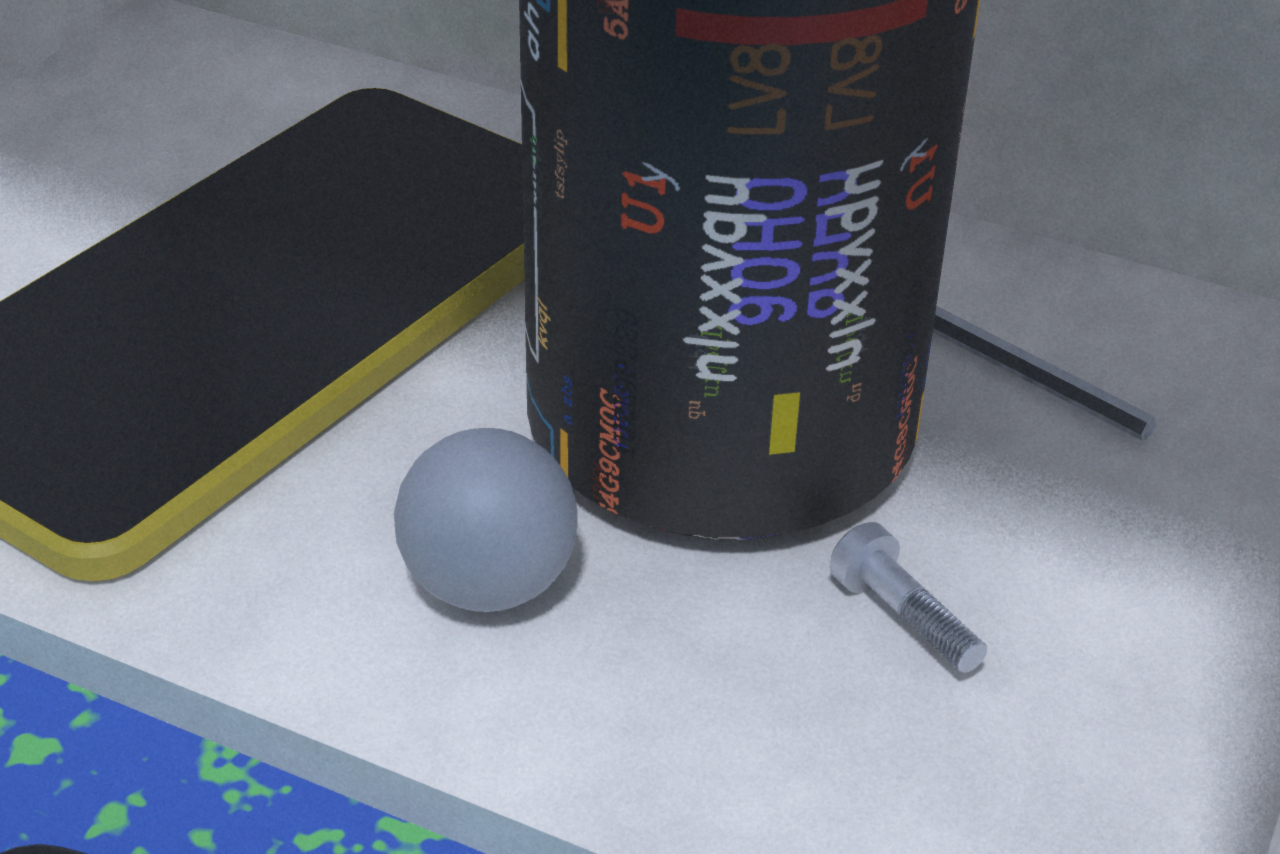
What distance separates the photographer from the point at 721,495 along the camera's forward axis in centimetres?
32.4

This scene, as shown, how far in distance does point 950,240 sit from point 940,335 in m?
0.033

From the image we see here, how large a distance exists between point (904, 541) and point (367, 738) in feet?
0.318

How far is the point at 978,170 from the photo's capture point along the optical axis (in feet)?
1.337

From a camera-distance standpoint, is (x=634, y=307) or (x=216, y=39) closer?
(x=634, y=307)

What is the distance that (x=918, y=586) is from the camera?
1.046ft

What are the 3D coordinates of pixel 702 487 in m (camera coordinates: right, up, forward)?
(0.010, -0.010, 0.324)

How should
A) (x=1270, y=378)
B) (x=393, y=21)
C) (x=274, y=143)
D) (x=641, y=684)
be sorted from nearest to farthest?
(x=641, y=684)
(x=1270, y=378)
(x=274, y=143)
(x=393, y=21)

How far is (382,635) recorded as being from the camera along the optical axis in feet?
1.049

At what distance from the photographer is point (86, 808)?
0.305 meters

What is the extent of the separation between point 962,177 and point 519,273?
0.308 feet

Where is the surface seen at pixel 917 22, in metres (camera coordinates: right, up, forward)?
(0.038, 0.056, 0.278)

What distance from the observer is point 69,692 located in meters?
0.323

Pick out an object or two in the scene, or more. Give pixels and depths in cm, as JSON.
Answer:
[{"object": "phone", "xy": [243, 323], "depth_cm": 36.8}, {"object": "ball", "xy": [485, 519], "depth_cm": 30.5}]

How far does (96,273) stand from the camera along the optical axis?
37.9 cm

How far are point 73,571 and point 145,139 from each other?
13.7 cm

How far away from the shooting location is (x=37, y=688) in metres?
0.324

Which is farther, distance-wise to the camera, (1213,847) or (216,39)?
(216,39)
